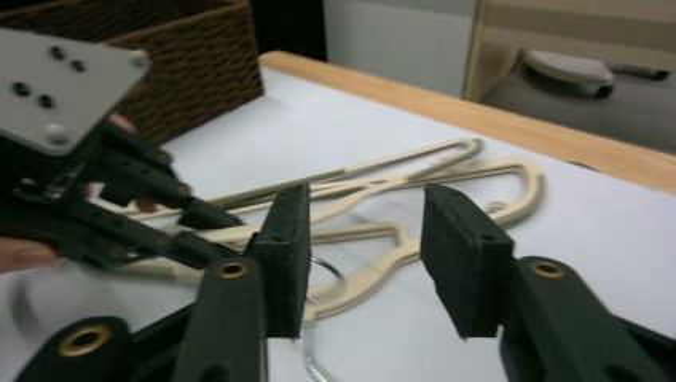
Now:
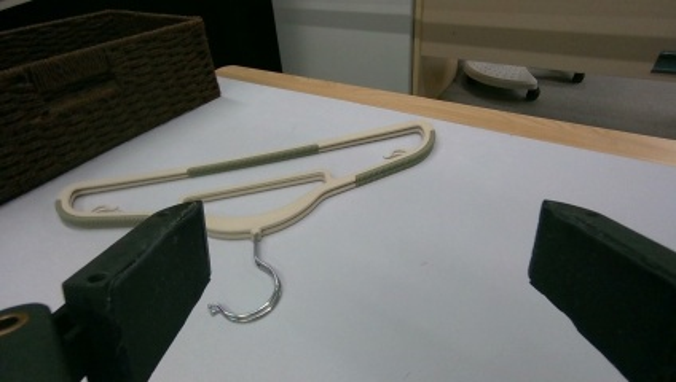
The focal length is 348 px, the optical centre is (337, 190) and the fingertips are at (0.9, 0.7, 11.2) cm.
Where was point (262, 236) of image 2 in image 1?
[317, 320]
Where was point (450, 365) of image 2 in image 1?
out of view
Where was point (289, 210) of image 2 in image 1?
[355, 286]
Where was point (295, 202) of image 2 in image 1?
[363, 273]
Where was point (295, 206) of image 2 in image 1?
[364, 279]
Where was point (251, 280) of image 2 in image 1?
out of view
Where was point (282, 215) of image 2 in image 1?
[346, 294]
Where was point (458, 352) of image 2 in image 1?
out of view
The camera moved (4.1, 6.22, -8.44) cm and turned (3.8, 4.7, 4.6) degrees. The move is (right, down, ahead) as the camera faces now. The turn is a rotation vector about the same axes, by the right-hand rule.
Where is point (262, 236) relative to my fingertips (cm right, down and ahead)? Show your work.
In image 1: (317, 320)
Lens distortion: small
With the camera's turn undone = (317, 320) rotated by (-3.8, -4.7, -4.6) degrees = (299, 350)
Shift in y = 350 − 236 = 114 px
Pixels from centre = 350 − 190 = 160 px
Depth = (focal length × move down − pixels from centre × move ahead) ÷ shift = (348 × 6.22 − 160 × (-8.44)) ÷ 114 = (2164.56 − (-1350.4)) ÷ 114 = 3514.96 ÷ 114 = 30.8 cm
Right of the camera = (x − centre x) × depth ÷ focal length = (262 − 337) × 30.8 ÷ 348 = -6.6 cm
Down from the camera = (y − centre y) × depth ÷ focal length = (236 − 190) × 30.8 ÷ 348 = 4.1 cm
From the fingertips = (right, down, depth) − fingertips = (-6.6, 4.1, 30.8) − (0.9, 0.7, 11.2) = (-7.5, 3.4, 19.6) cm
If I closed now, would that point be between the fingertips? no
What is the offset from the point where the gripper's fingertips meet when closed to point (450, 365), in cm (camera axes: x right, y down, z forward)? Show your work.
In image 1: out of view, so can't triangulate
Depth ≈ 20.5 cm
Right of the camera = (x − centre x) × depth ÷ focal length = (450 − 337) × 20.5 ÷ 348 = 6.7 cm
Down from the camera = (y − centre y) × depth ÷ focal length = (365 − 190) × 20.5 ÷ 348 = 10.3 cm
From the fingertips = (right, down, depth) − fingertips = (6.7, 10.3, 20.5) − (0.9, 0.7, 11.2) = (5.8, 9.6, 9.3) cm
If I closed now, would that point be between the fingertips? no
